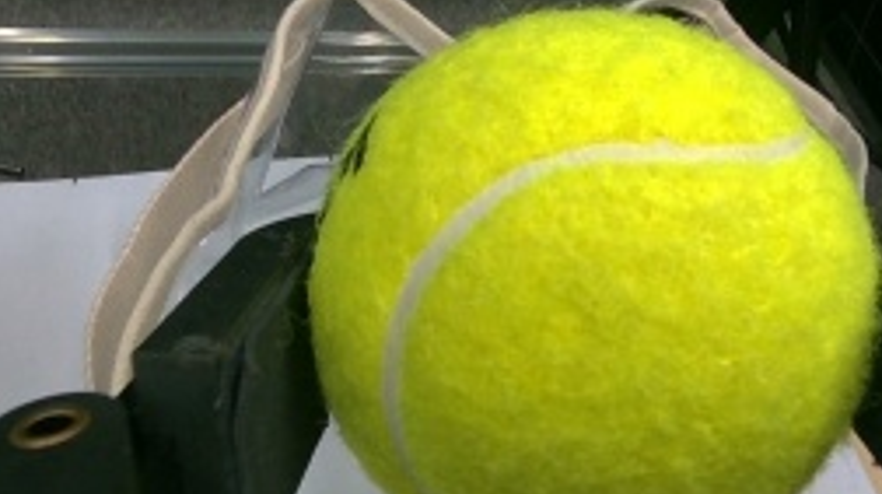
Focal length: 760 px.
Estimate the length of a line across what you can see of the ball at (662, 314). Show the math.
True span ≈ 5.8 cm
Opposite edges: (326, 211), (861, 375)
Span in the image = √((861 - 326)² + (375 - 211)²) = 560 px
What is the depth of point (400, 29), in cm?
23.7
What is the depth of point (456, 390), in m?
0.07
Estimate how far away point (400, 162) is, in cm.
7.4
